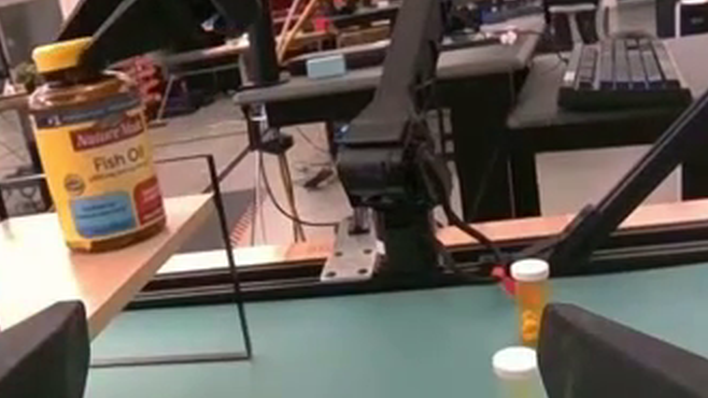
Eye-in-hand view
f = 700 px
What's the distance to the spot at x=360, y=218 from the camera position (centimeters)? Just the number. 71.5
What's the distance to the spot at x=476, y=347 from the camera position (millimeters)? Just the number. 576
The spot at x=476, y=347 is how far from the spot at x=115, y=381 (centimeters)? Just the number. 30.8
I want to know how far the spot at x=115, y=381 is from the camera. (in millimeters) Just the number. 587
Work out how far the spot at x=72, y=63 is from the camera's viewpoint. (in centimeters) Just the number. 45.5
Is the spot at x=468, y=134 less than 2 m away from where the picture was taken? Yep.
